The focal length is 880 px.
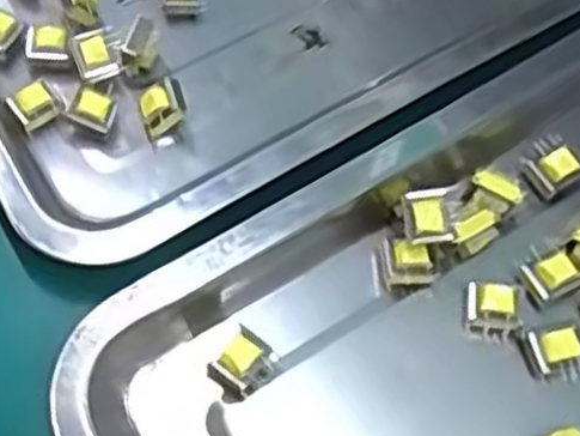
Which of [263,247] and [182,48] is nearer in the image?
[263,247]

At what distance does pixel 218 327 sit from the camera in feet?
1.117

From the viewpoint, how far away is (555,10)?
0.387 metres

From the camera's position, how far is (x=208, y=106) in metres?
0.369

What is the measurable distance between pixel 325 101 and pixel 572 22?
0.113 metres

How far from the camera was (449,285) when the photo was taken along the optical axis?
355 mm

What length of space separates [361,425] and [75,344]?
0.359 ft

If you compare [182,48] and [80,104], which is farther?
[182,48]

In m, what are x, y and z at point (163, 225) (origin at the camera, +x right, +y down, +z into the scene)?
(-0.048, 0.003, 0.332)

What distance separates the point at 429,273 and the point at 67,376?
14.2 centimetres

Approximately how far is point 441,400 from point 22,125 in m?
0.196

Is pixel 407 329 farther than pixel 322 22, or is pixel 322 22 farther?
pixel 322 22

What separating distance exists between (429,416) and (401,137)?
0.106 m

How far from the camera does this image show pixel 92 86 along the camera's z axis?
35.5cm

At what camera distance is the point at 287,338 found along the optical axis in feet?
1.125

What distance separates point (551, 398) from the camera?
344mm

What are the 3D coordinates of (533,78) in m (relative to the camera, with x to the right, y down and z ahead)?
(0.101, -0.059, 0.377)

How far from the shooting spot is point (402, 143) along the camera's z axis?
0.357 m

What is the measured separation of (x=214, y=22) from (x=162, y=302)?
5.37 inches

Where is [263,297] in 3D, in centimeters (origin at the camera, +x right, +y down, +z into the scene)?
(-1.1, 3.1, 34.8)

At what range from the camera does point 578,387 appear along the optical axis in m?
0.344
